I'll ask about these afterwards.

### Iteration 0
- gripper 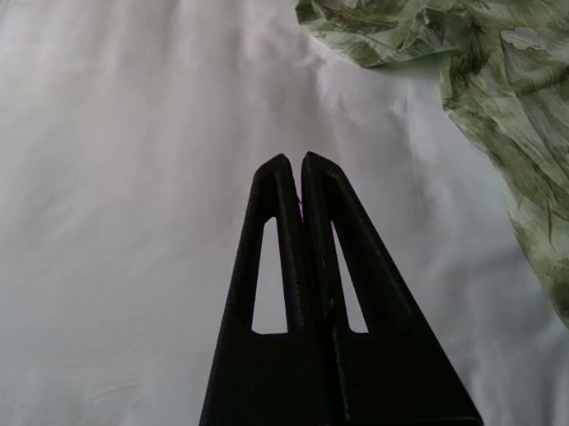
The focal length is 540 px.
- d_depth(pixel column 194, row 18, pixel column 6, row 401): 9.7 inches

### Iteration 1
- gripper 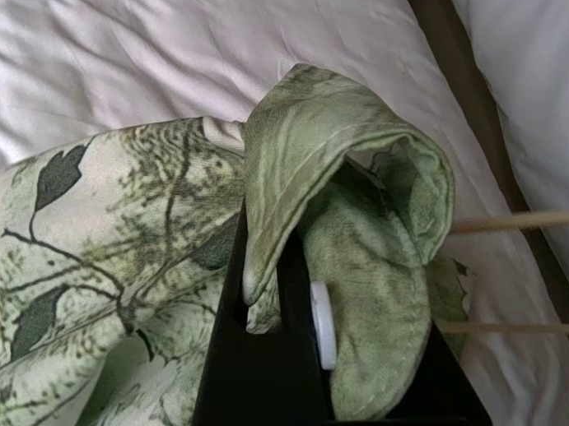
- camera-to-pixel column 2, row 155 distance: 13.0 inches
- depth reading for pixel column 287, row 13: 19.4 inches

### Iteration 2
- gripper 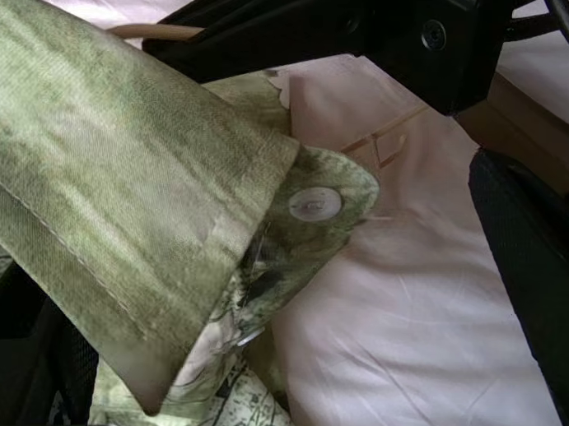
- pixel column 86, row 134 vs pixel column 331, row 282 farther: Pixel column 331, row 282
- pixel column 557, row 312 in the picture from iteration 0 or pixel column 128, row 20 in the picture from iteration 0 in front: Pixel column 557, row 312 in the picture from iteration 0
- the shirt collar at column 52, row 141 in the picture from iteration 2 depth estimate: 4.2 inches

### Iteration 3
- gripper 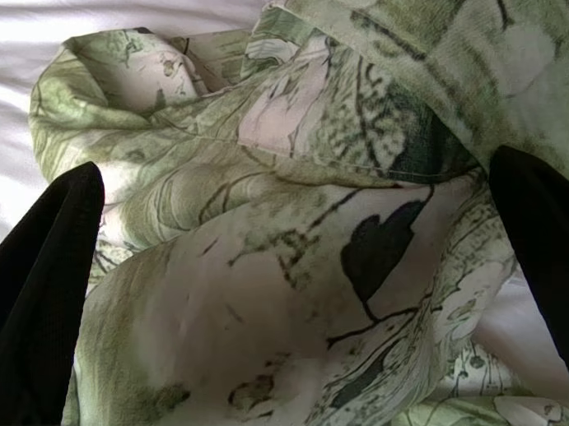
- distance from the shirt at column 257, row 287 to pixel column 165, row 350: 0.9 inches
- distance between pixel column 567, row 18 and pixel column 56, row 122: 8.8 inches
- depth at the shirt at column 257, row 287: 4.3 inches
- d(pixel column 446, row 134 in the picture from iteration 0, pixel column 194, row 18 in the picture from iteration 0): 10.5 inches
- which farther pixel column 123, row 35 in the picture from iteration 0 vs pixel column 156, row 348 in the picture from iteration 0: Pixel column 123, row 35 in the picture from iteration 0
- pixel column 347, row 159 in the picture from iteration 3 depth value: 4.5 inches
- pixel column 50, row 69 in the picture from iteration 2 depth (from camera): 4.4 inches
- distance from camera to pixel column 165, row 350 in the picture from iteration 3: 4.4 inches
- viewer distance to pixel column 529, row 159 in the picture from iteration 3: 4.6 inches
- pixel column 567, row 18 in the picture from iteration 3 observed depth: 4.5 inches
